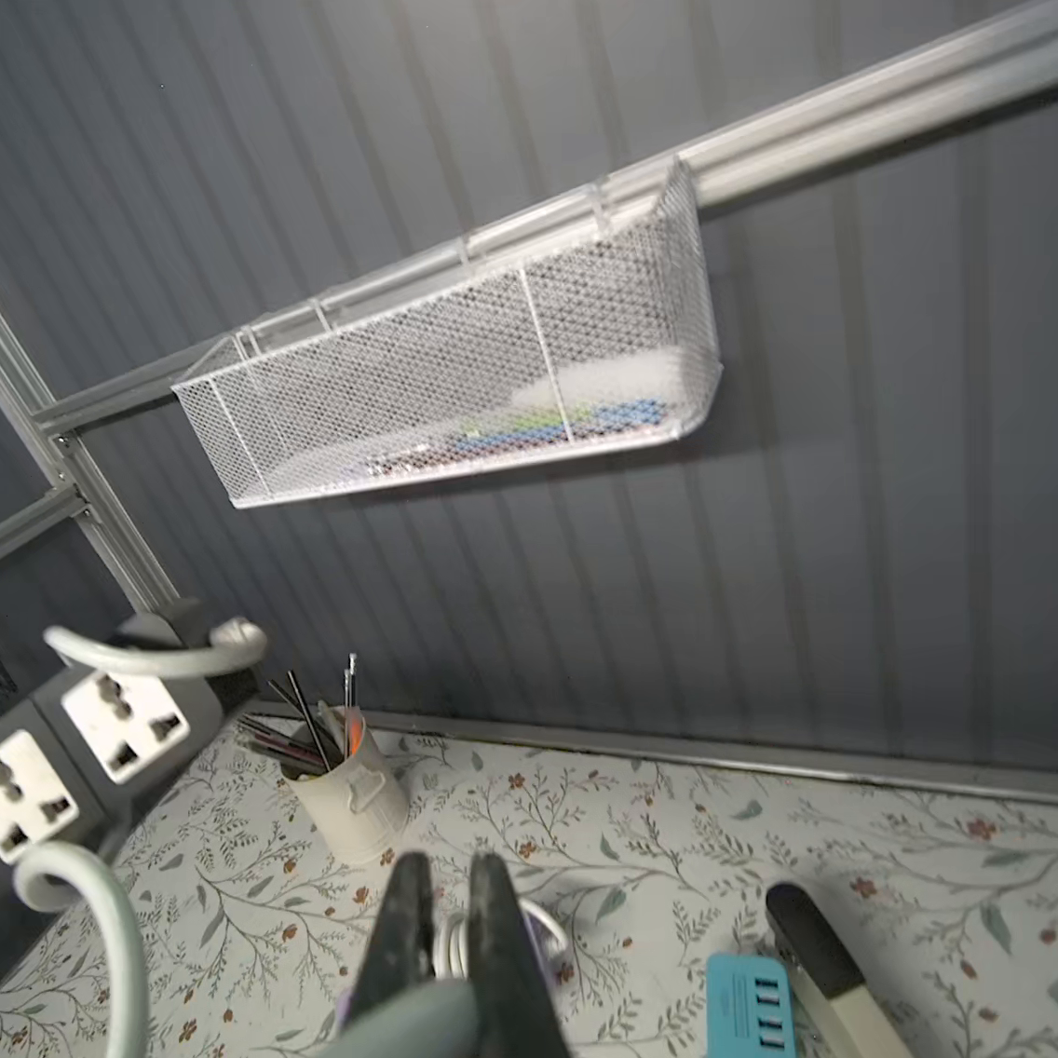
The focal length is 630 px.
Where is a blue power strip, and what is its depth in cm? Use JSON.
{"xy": [743, 985], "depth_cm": 39.6}
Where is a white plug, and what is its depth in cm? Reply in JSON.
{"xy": [17, 799], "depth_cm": 21.8}
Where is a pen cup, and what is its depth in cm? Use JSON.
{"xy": [352, 799], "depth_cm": 59.0}
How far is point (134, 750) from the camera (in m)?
0.216
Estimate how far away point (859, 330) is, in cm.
38.0
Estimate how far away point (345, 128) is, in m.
0.454
